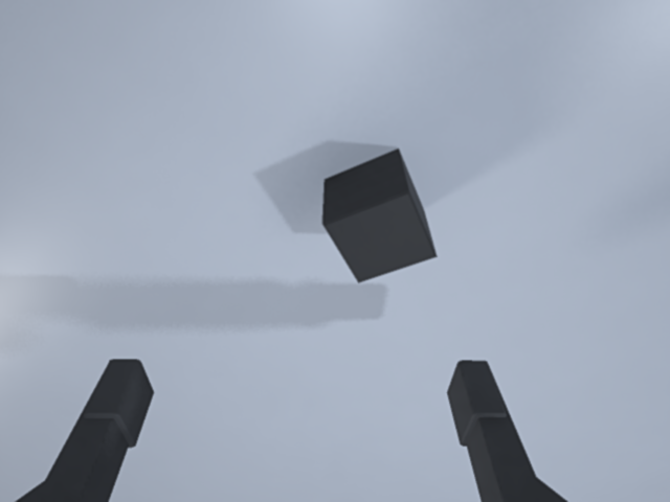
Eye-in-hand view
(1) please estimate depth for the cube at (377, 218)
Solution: 0.107 meters
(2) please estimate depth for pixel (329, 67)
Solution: 0.106 meters
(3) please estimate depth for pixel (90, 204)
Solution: 0.133 meters
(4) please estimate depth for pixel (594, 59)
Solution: 0.105 meters
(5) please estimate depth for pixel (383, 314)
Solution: 0.166 meters
